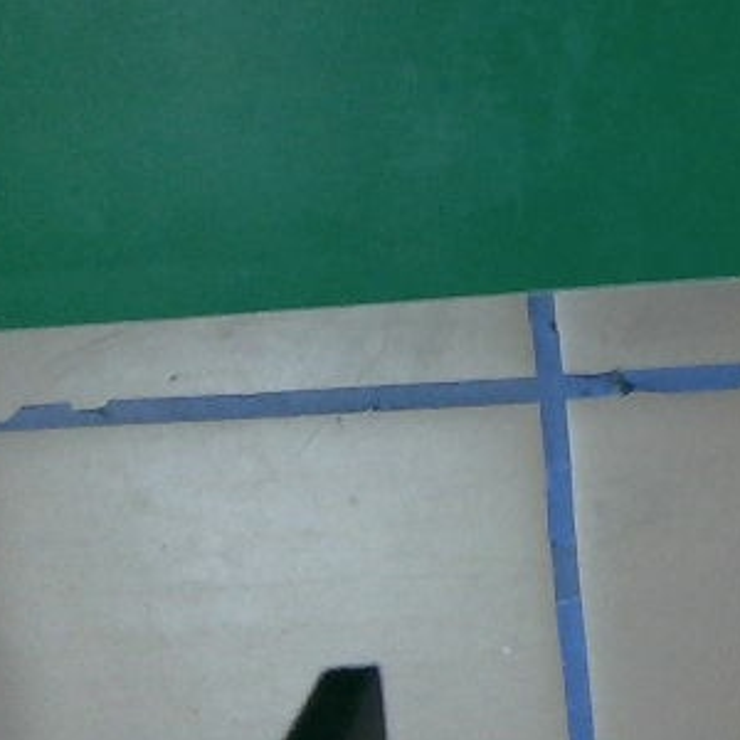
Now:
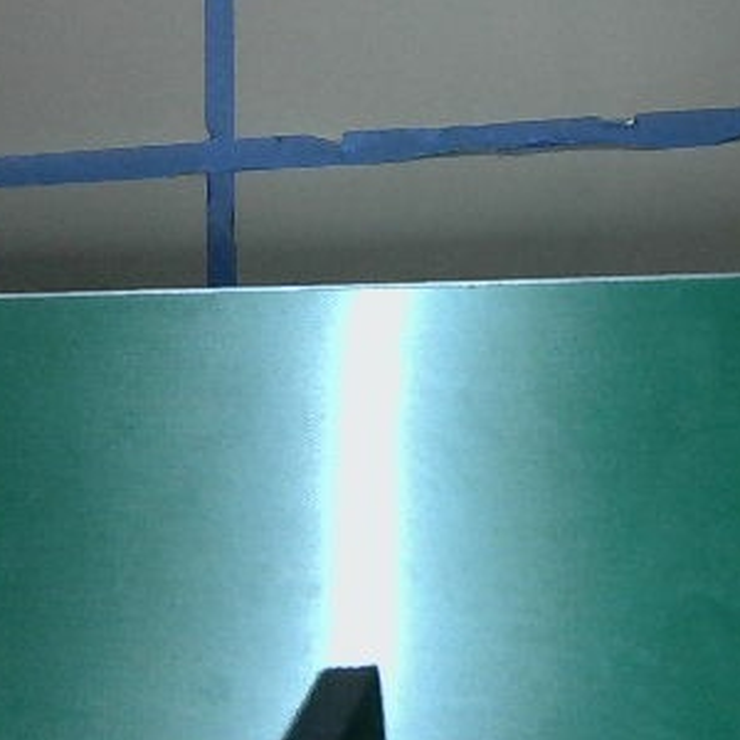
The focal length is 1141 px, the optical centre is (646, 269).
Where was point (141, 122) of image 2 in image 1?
out of view
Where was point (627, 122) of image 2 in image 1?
out of view
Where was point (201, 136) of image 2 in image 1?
out of view
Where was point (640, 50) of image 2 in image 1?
out of view
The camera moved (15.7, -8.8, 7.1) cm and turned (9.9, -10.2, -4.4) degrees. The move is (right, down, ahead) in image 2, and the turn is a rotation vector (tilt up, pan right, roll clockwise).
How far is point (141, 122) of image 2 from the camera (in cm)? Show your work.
Same point in image 1: out of view, so can't triangulate
Estimated depth ~ 35.5 cm
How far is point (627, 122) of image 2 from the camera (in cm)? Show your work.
Same point in image 1: out of view, so can't triangulate
Estimated depth ~ 31.2 cm
